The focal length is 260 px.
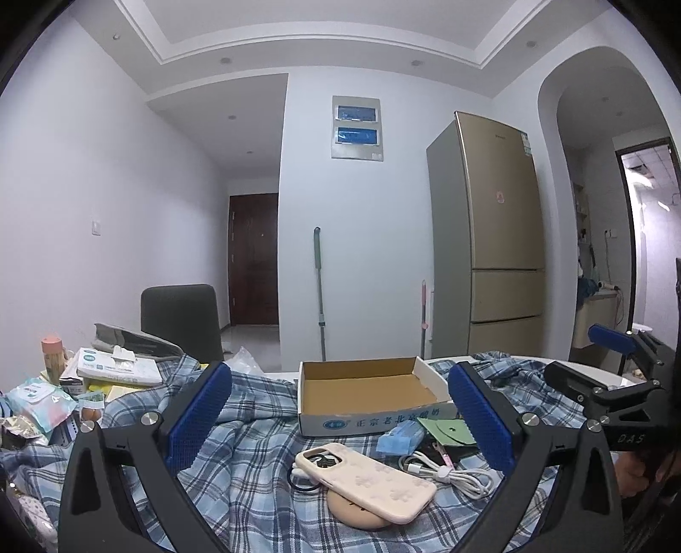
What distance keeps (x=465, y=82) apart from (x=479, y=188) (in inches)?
50.98

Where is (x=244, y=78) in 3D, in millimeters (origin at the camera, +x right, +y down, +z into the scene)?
(-732, -1586, 1414)

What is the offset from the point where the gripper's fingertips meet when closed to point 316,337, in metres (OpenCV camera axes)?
(-0.141, 0.261, 1.399)

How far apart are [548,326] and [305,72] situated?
2399mm

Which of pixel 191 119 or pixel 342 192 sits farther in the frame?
pixel 191 119

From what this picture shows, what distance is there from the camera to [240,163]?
329.6cm

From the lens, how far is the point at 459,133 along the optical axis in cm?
104.4

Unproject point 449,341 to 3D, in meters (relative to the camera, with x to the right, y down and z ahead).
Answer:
(0.609, 0.303, 1.354)

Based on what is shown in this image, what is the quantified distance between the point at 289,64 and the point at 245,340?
319.2 centimetres

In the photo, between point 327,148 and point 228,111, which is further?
point 228,111

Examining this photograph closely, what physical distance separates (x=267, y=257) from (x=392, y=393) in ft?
12.76

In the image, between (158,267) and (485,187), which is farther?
(158,267)

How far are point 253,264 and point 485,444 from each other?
426.1 centimetres

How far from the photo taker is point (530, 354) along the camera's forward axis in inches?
45.21

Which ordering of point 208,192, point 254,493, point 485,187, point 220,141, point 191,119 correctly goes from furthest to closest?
point 208,192
point 220,141
point 191,119
point 485,187
point 254,493

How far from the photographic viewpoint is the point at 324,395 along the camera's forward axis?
1.422 ft

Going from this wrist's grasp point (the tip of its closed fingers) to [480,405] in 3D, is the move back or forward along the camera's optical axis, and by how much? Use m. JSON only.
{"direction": "back", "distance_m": 0.052}

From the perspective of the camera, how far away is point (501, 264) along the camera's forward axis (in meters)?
1.08

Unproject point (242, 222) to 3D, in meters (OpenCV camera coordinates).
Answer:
(-1.605, -1.061, 4.010)

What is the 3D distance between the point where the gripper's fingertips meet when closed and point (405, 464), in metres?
0.21

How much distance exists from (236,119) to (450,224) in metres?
2.24

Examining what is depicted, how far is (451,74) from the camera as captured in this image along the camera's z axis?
138.6 centimetres

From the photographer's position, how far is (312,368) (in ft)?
1.61

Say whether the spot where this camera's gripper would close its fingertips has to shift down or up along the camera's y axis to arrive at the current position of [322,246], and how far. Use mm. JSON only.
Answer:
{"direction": "up", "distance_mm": 274}

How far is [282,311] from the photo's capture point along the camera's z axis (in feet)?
4.95

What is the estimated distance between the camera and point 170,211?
2.14 metres

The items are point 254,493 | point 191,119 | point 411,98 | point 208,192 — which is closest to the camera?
point 254,493
